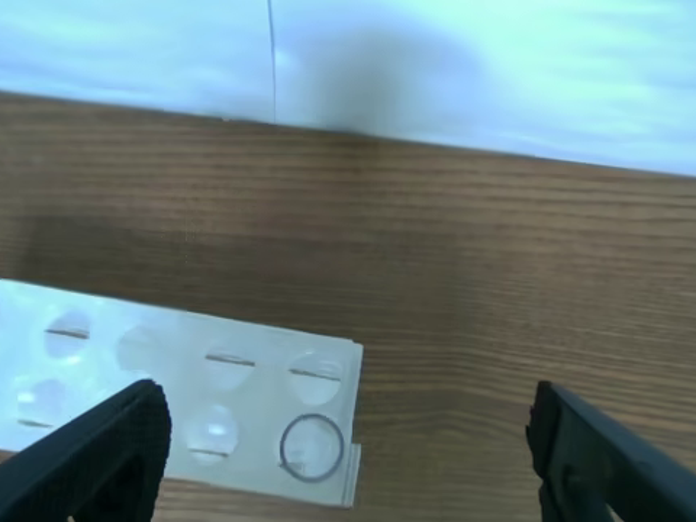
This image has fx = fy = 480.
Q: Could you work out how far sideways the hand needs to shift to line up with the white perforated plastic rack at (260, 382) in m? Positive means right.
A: -0.035
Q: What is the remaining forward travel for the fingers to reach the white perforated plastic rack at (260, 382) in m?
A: 0.048
